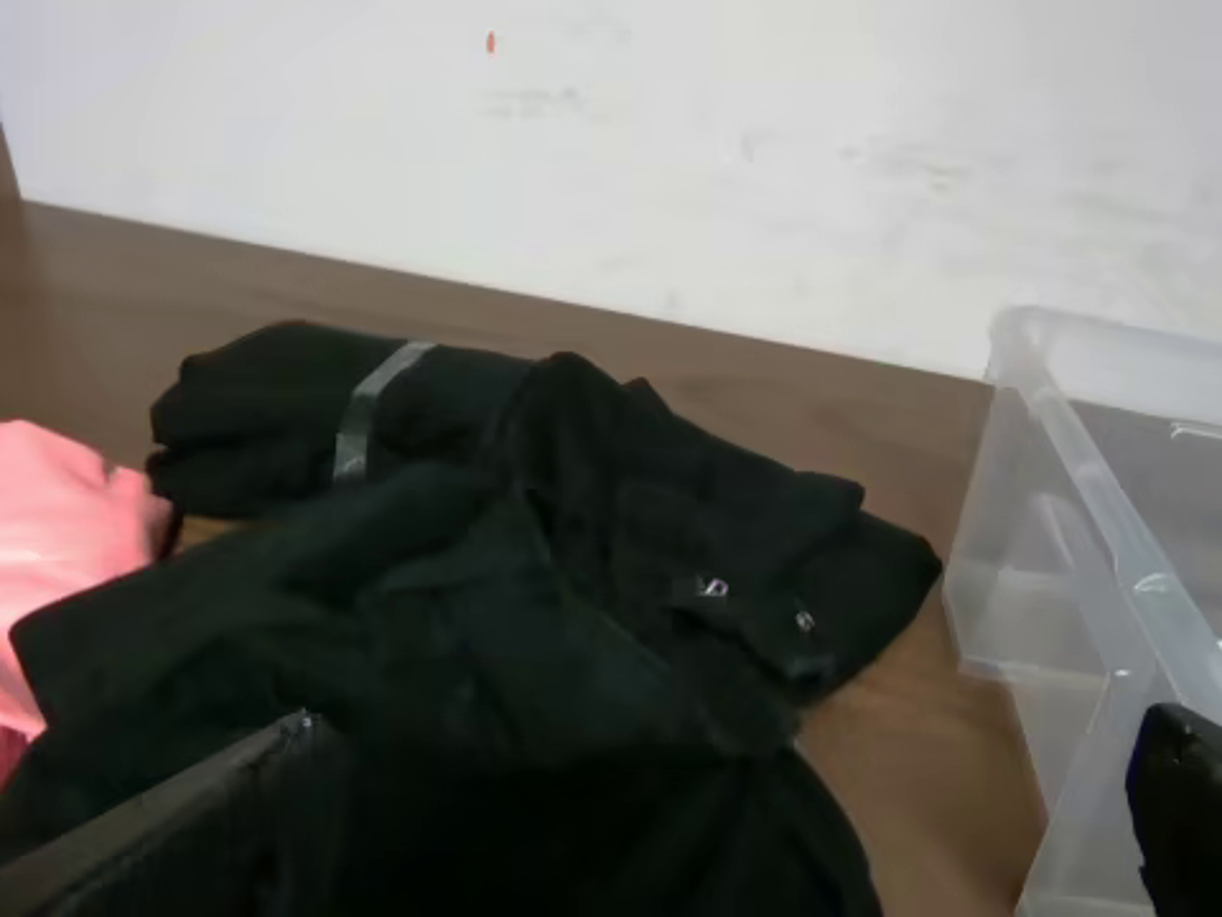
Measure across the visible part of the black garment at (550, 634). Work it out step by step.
Real size ≈ 27.6 cm
Opposite edges: (70, 598), (870, 659)
Size in the image = √((870 − 70)² + (659 − 598)²) = 802 px
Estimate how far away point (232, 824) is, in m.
0.076
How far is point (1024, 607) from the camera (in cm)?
31.8
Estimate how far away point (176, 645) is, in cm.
22.2
